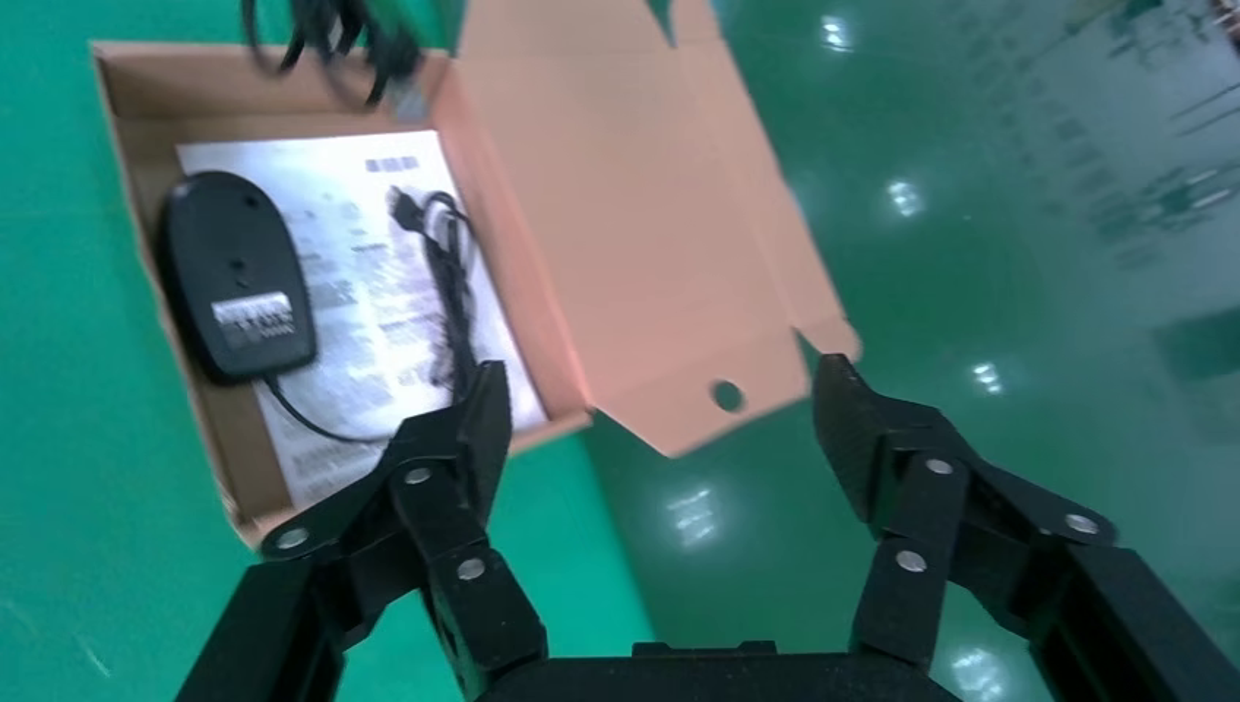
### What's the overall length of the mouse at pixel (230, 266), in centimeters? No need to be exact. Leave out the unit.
10

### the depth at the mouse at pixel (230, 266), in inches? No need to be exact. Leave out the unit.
12

